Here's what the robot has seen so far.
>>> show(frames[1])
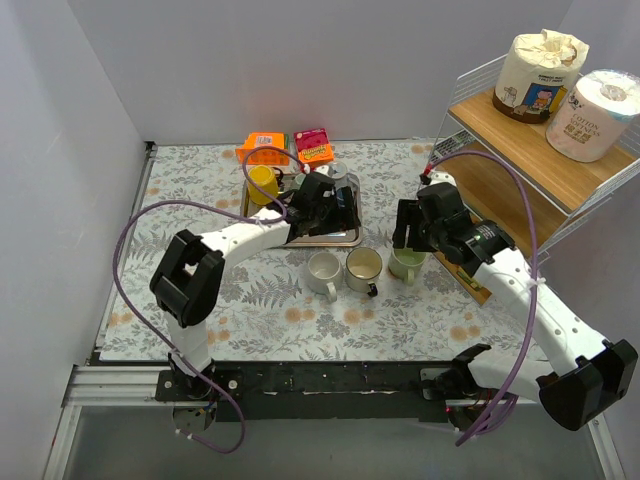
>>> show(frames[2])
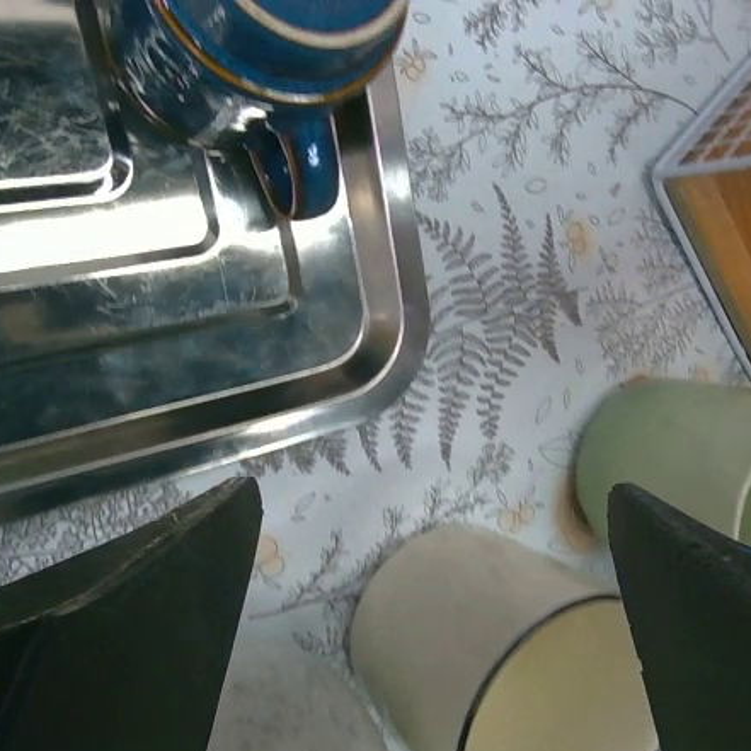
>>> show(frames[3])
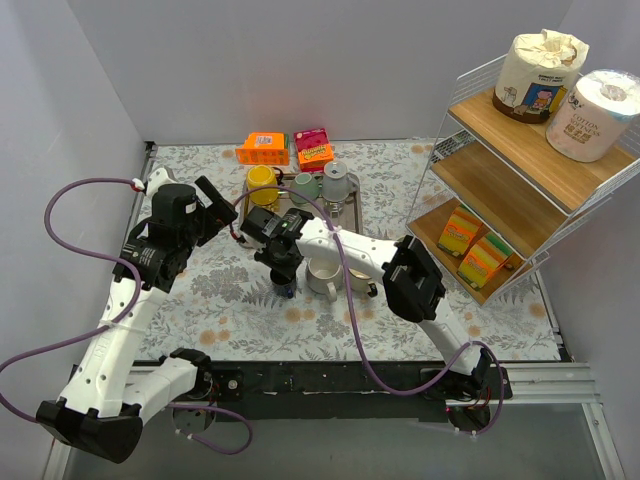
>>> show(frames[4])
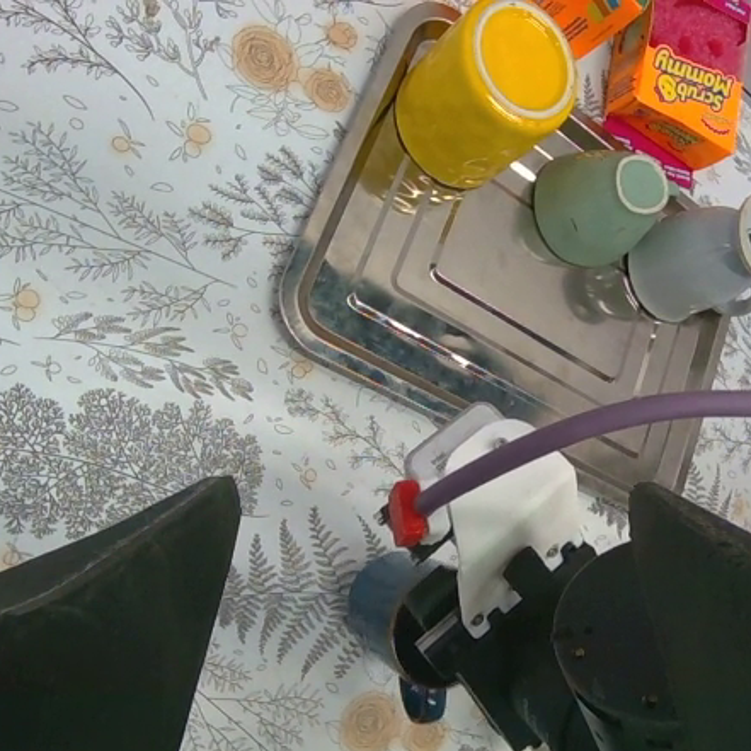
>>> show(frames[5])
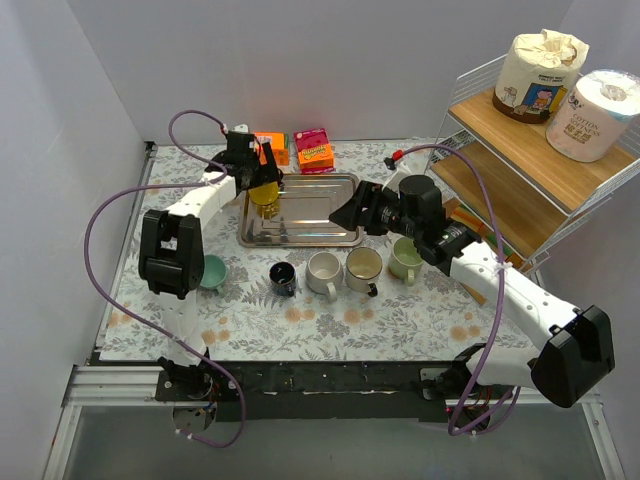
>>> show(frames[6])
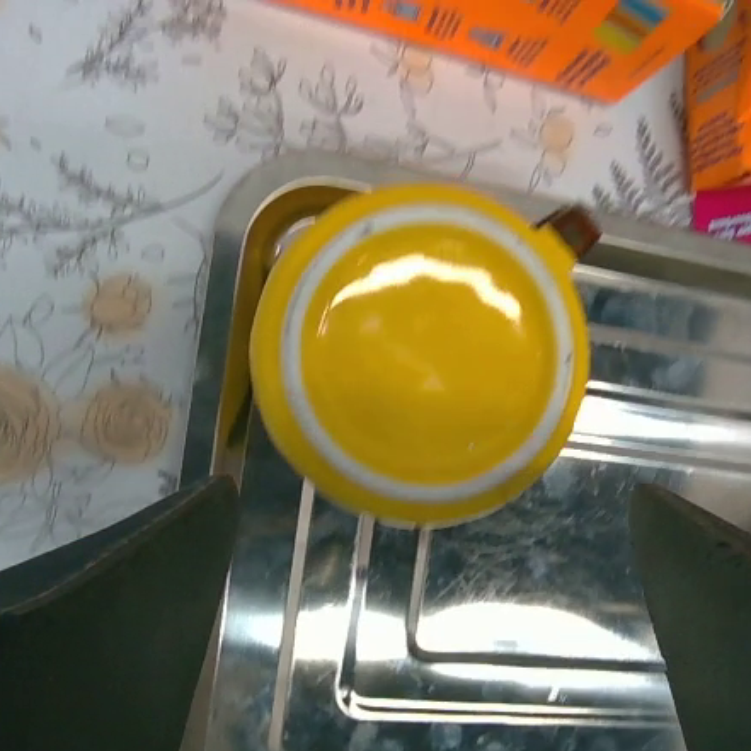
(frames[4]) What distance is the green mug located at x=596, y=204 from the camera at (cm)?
45.0 cm

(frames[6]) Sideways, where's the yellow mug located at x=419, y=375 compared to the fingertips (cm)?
0.3 cm left

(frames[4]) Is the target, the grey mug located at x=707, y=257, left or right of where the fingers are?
Right

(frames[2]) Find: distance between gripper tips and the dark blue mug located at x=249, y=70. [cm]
10.2 cm

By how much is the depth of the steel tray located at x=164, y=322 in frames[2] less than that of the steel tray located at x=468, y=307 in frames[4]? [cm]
25.2 cm

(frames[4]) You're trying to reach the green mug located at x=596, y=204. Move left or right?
Right

